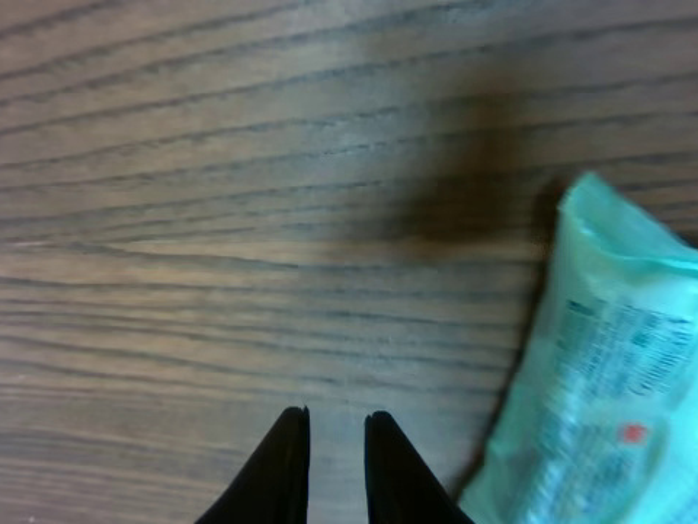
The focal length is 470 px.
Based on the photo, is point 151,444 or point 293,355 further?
point 151,444

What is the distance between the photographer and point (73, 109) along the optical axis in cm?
12.2

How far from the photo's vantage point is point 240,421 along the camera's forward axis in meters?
0.15

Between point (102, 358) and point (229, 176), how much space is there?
7.8 centimetres

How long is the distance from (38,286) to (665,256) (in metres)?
0.17

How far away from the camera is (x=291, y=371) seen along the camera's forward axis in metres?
0.14

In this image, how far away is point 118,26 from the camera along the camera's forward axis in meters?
0.11

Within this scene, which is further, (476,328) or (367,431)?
(476,328)

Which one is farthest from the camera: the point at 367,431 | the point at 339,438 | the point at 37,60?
the point at 339,438

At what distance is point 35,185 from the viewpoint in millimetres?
132

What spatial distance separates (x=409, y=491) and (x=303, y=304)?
75 mm

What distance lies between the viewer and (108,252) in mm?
136

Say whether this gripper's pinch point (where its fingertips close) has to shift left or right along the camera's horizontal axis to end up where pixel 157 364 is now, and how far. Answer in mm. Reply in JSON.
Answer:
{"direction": "left", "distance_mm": 59}

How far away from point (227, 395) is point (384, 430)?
81mm

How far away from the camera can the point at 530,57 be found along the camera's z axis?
102 millimetres

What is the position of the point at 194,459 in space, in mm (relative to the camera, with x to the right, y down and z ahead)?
(-53, 68, 160)

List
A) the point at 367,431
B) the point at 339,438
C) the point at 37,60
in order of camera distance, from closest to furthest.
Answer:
the point at 367,431, the point at 37,60, the point at 339,438

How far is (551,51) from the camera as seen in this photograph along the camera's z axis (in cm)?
10.0

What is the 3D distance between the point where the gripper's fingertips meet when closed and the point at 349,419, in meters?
0.05

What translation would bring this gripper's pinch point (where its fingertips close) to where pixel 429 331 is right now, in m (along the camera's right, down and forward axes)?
(0.024, -0.016, 0.034)

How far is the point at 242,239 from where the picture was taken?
128 millimetres

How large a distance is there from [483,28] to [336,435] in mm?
118

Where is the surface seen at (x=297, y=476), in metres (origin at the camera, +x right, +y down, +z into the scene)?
(-0.009, 0.036, 0.078)

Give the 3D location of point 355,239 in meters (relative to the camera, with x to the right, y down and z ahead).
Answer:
(0.002, -0.006, 0.123)

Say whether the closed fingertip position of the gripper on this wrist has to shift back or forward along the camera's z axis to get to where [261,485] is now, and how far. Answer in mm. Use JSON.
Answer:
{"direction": "back", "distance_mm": 32}
